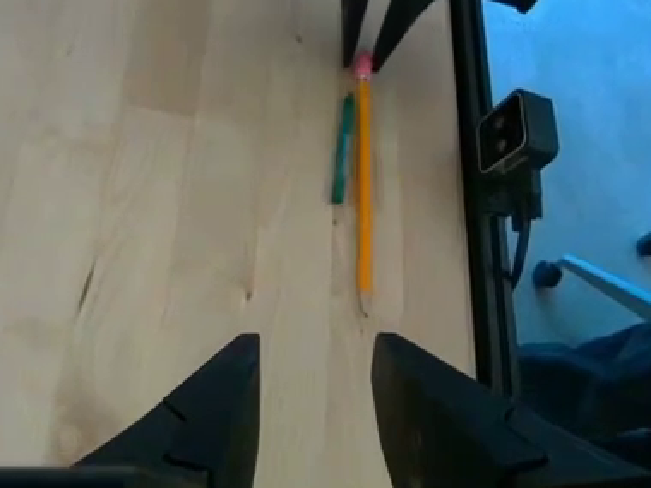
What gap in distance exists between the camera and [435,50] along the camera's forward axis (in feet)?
1.486

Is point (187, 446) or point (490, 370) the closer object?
point (187, 446)

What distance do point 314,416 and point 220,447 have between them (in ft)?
0.806

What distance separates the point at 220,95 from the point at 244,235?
0.335 ft

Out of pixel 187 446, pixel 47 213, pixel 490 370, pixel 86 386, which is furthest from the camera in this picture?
pixel 490 370

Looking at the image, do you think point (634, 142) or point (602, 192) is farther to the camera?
point (634, 142)

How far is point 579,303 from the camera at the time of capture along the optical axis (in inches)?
54.78

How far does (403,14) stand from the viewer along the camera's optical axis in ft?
1.235

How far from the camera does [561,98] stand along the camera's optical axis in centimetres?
168.5

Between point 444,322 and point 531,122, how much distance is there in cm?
13.7

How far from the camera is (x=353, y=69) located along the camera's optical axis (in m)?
0.409

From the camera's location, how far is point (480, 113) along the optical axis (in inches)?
16.91

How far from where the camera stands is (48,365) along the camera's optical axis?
262 mm

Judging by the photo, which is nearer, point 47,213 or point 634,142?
point 47,213

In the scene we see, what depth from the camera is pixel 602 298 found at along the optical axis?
1.419 metres

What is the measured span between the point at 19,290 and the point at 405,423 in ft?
0.831

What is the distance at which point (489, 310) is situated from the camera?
364 millimetres

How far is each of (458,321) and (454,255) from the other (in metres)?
0.045

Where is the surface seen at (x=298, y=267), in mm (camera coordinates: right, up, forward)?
(-17, -15, 333)

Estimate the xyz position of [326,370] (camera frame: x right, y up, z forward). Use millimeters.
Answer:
(0, -72, 312)

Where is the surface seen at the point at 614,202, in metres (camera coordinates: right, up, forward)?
(0.765, 0.107, 1.576)

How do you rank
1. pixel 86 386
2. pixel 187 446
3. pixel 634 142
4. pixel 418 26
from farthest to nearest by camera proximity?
pixel 634 142
pixel 418 26
pixel 86 386
pixel 187 446
